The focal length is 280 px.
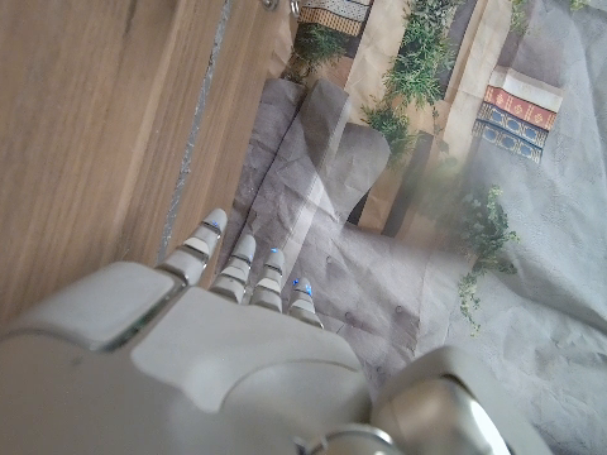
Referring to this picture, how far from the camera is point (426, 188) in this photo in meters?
0.538

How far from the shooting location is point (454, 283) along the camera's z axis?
0.569 meters

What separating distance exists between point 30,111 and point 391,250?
53.9 cm

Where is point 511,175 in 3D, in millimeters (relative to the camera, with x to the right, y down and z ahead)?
(389, -90, 554)

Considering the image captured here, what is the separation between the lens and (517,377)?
1.807 ft

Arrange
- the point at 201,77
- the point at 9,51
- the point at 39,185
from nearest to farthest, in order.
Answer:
the point at 9,51
the point at 39,185
the point at 201,77

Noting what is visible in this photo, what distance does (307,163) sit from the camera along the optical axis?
0.556m

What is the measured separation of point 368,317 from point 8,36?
532 mm

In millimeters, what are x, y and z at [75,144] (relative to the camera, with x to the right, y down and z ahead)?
(-111, -37, 134)

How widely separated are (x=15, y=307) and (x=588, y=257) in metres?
0.808

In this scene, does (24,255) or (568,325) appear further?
(568,325)

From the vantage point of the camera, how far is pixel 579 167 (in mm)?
570

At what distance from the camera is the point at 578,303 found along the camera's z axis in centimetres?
55.7

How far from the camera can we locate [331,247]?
536 millimetres

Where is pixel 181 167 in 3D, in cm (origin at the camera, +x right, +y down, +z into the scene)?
(-11.4, -5.2, 26.0)

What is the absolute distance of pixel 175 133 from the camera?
9.15 inches

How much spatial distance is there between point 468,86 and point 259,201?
1.457ft

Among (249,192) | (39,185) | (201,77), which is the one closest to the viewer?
(39,185)

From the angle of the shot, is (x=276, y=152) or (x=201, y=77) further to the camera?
(x=276, y=152)

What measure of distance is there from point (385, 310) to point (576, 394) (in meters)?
0.390

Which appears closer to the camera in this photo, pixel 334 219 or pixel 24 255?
pixel 24 255

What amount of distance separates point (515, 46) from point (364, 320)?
55.7 centimetres

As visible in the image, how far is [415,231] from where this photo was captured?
555 mm
